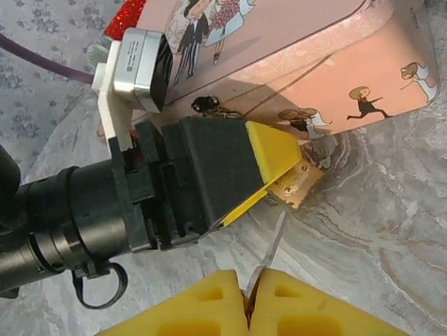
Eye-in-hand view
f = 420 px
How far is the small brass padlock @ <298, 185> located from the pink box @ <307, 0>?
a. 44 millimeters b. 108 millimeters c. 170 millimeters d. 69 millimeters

b

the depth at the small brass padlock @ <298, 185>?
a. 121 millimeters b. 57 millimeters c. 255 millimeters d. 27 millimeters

c

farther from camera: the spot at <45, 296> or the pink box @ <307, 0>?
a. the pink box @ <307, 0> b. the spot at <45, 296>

b

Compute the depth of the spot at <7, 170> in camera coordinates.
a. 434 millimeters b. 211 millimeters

b

